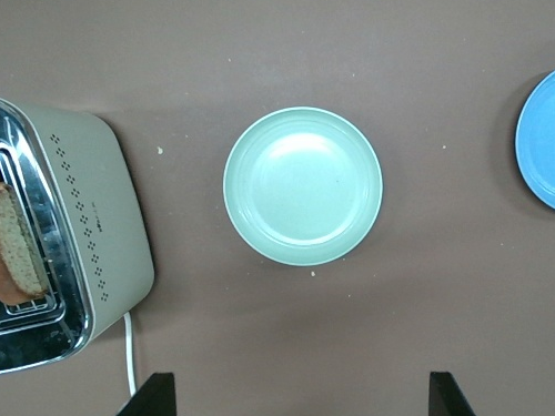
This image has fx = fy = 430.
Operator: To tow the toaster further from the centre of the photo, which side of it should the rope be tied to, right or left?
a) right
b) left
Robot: b) left
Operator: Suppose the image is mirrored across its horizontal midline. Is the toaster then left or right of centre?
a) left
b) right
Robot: a) left
